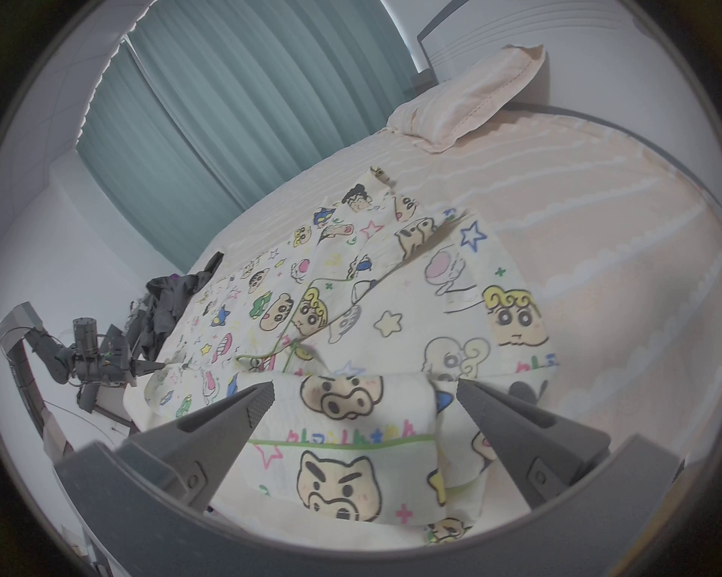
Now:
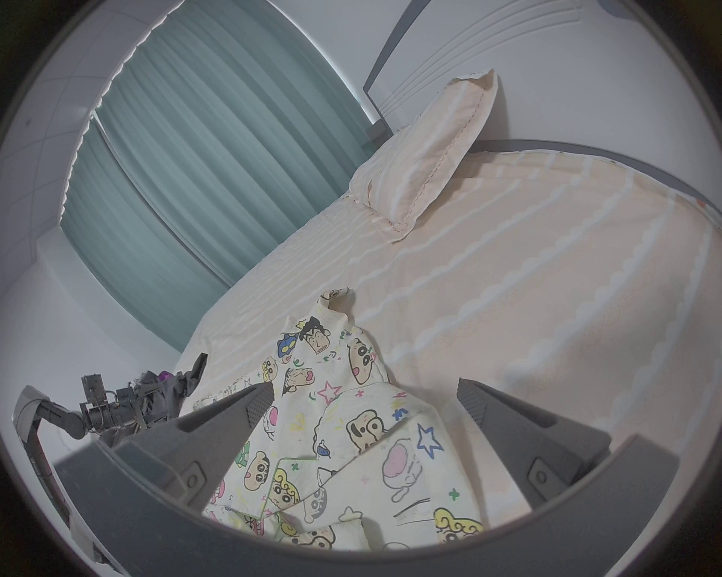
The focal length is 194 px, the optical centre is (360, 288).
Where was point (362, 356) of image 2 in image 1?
[406, 204]
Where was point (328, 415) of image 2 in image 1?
[370, 241]
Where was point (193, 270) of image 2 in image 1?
[210, 190]
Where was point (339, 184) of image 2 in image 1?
[373, 122]
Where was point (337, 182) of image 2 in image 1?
[371, 119]
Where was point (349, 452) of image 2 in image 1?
[393, 258]
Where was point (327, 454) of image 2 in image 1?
[368, 267]
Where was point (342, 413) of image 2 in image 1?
[388, 232]
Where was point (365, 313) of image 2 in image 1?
[405, 188]
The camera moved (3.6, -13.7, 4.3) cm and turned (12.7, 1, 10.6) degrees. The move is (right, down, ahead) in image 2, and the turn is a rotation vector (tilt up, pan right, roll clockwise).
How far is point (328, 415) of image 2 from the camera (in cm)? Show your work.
Same point in image 1: (370, 241)
Lens distortion: too large to triangulate
Depth by eye ≈ 17.6 cm
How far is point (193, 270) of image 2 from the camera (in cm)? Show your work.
Same point in image 1: (210, 190)
Lens distortion: too large to triangulate
Depth by eye ≈ 143.9 cm
